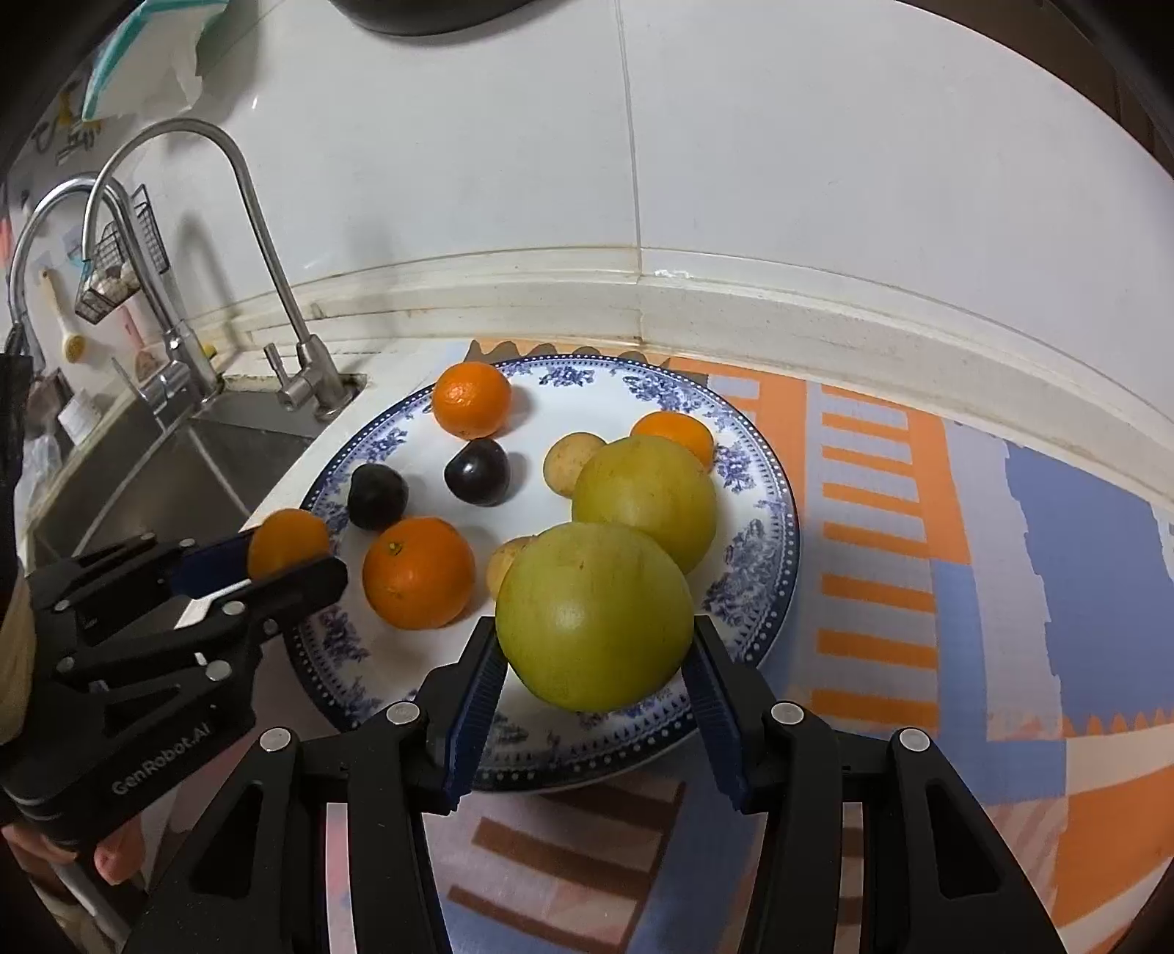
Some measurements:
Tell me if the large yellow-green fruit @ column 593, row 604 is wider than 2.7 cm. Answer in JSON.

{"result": true}

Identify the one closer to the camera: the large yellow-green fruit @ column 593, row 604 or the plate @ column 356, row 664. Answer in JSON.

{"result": "large yellow-green fruit"}

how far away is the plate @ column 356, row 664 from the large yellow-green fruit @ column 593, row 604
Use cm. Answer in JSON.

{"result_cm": 10.4}

